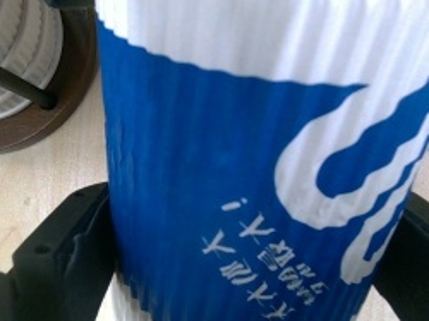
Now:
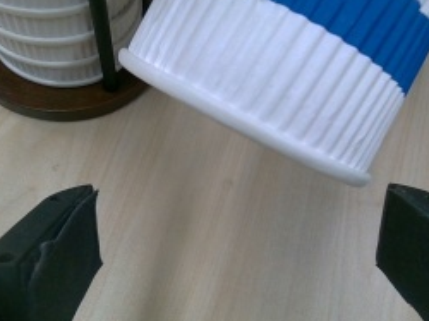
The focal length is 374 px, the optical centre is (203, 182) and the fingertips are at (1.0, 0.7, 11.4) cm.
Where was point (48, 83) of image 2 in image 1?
out of view
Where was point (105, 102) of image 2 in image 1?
[48, 121]
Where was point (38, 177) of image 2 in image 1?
[15, 215]
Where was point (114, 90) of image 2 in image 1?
[52, 106]
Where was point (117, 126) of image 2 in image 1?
[71, 138]
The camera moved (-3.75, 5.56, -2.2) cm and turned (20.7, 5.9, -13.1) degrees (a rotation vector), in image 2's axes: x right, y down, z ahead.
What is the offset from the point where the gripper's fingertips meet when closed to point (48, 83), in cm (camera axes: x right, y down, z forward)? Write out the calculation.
In image 1: out of view, so can't triangulate
Depth by eye: about 18.0 cm
Right of the camera = (x - centre x) * depth / focal length = (48 - 203) * 18.0 / 374 = -7.5 cm
Down from the camera = (y - centre y) * depth / focal length = (83 - 182) * 18.0 / 374 = -4.8 cm
From the fingertips = (right, down, depth) - fingertips = (-7.5, -4.8, 18.0) - (1.0, 0.7, 11.4) = (-8.5, -5.5, 6.6) cm
Is that point where the fingertips would close? no
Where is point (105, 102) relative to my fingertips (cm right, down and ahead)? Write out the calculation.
In image 1: (48, 121)
Lens distortion: small
With the camera's turn undone = (48, 121) rotated by (-20.7, -5.9, 13.1) degrees = (6, 217)
Parallax in y = 217 - 102 = 115 px
Pixels from centre = 217 - 182 = 35 px
Depth = (focal length * move down - pixels from centre * move ahead) / parallax = (374 * 5.56 - 35 * (-2.2)) / 115 = (2079.44 - (-77)) / 115 = 2156.44 / 115 = 18.8 cm
Right of the camera = (x - centre x) * depth / focal length = (105 - 203) * 18.8 / 374 = -4.9 cm
Down from the camera = (y - centre y) * depth / focal length = (102 - 182) * 18.8 / 374 = -4.0 cm
From the fingertips = (right, down, depth) - fingertips = (-4.9, -4.0, 18.8) - (1.0, 0.7, 11.4) = (-5.9, -4.7, 7.4) cm
Is that point where the fingertips would close? no
